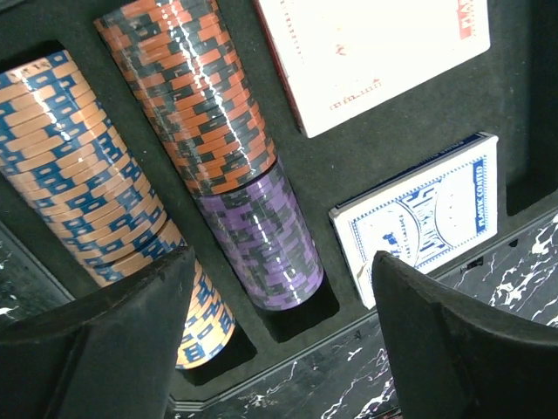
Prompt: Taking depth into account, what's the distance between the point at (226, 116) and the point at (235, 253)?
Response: I'd say 5.9 centimetres.

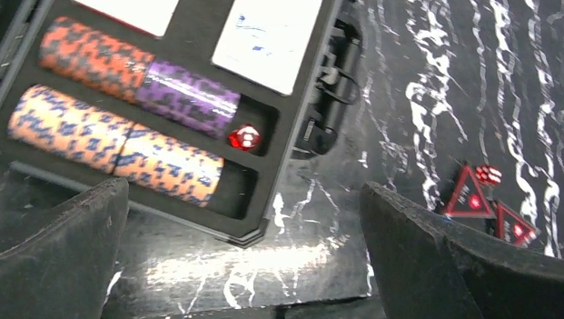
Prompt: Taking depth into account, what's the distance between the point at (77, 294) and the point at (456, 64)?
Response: I'd say 45.6 centimetres.

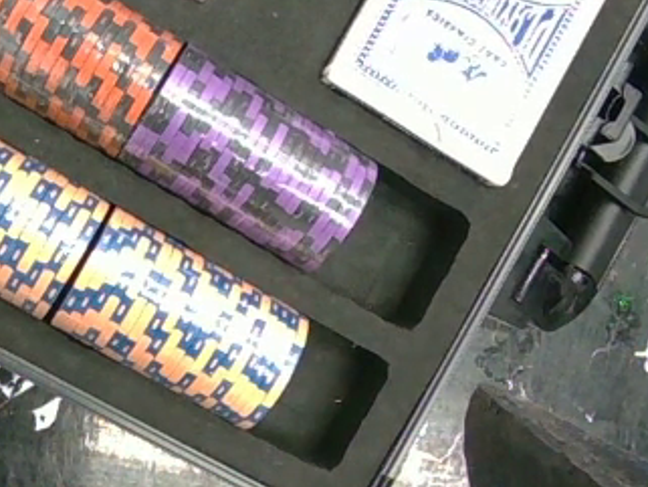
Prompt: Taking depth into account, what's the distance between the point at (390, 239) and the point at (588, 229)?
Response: I'd say 8.2 centimetres.

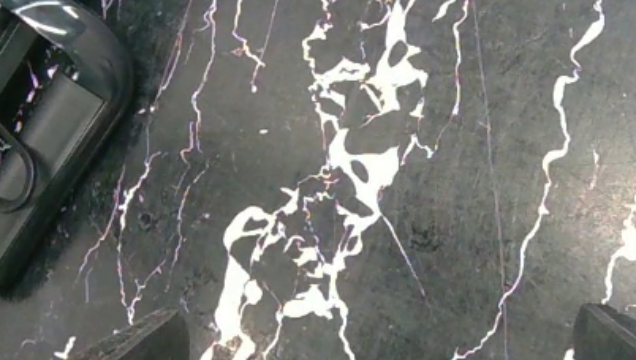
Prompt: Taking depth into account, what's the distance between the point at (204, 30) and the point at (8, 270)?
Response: I'd say 12.9 centimetres.

